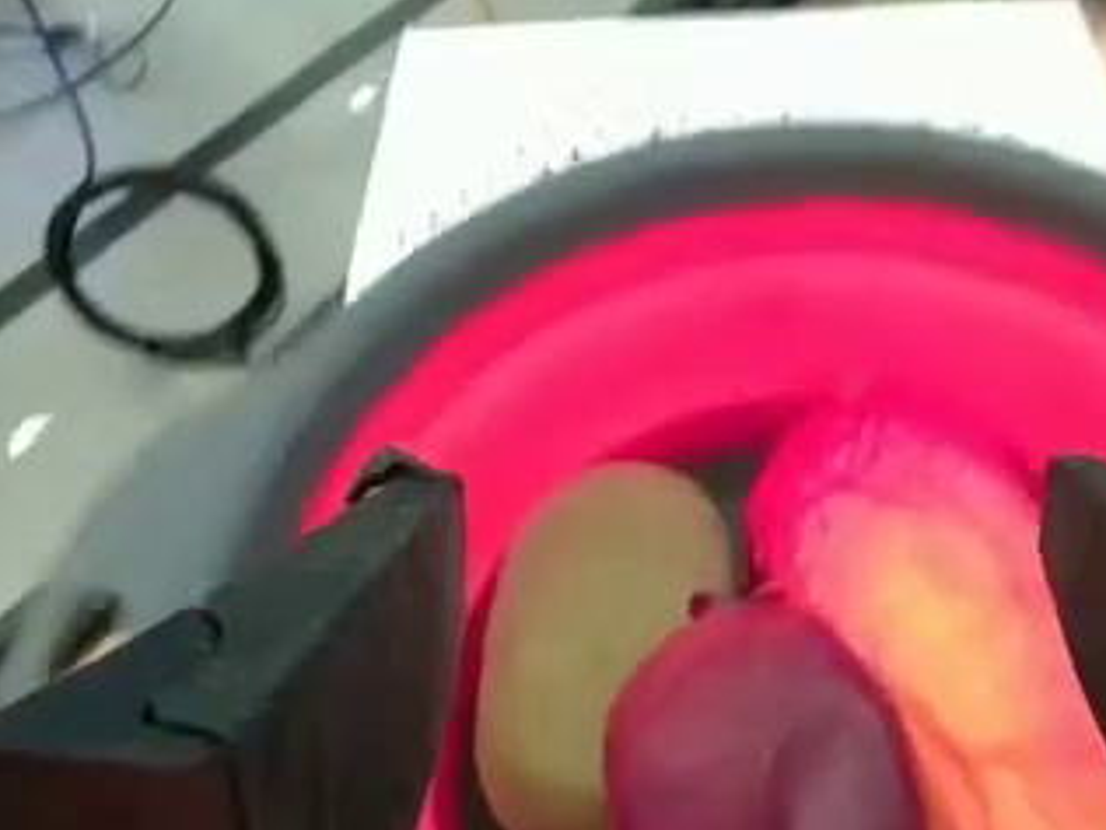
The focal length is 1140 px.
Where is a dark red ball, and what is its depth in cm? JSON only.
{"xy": [764, 751], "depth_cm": 14.3}
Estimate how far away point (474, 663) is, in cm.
19.7
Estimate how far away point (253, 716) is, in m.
0.062
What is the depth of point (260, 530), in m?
0.175
